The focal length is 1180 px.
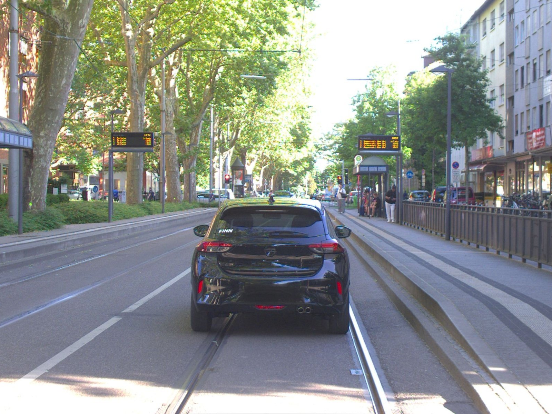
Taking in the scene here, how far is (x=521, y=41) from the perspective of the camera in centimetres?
7569

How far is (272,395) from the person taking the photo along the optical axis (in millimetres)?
8800

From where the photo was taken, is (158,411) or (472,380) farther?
(472,380)

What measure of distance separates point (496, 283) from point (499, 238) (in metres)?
9.61

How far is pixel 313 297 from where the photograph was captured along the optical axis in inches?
463

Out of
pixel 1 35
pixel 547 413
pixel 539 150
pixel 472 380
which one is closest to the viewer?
pixel 547 413

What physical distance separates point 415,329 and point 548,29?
56604 mm

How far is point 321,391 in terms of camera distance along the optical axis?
910cm

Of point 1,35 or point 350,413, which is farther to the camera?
point 1,35

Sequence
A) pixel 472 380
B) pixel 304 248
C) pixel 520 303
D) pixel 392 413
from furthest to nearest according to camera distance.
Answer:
pixel 520 303 → pixel 304 248 → pixel 472 380 → pixel 392 413

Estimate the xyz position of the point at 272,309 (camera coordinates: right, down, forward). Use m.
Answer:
(-0.04, 1.01, 11.69)

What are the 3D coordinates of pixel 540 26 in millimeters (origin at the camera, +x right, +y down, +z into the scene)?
(15484, -10549, 69525)

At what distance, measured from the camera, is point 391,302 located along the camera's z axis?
1606 cm

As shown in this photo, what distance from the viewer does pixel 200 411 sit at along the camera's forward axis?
821 cm

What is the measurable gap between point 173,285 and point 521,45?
2388 inches

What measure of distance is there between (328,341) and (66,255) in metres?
14.8

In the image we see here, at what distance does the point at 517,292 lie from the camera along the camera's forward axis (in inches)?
567

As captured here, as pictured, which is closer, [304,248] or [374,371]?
[374,371]

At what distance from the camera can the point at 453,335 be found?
1165 cm

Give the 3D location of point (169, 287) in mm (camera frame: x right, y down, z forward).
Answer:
(-1628, 1228, 18070)

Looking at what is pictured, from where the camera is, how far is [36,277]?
20601mm

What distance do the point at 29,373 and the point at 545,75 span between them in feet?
203

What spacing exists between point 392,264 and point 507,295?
8067 millimetres
